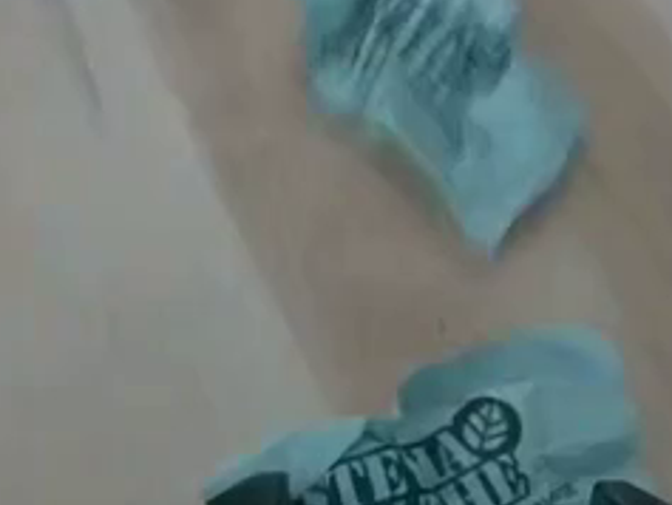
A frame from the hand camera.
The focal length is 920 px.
1. Find the distance between pixel (500, 361) and the camera.
Options: 0.121 m | 0.240 m
0.121 m
2. What depth does the camera see pixel (619, 429) at?
Options: 0.119 m | 0.060 m | 0.460 m | 0.234 m
0.119 m
3. how far away is pixel (43, 489) from the camera in this shot
Options: 0.109 m | 0.050 m
0.109 m
4. Where along the depth axis is pixel (137, 344), counting from the camera?
Options: 0.070 m | 0.203 m | 0.119 m | 0.347 m
0.119 m
5. What depth does the camera see pixel (477, 347) at?
Options: 0.231 m | 0.123 m | 0.065 m | 0.436 m
0.123 m
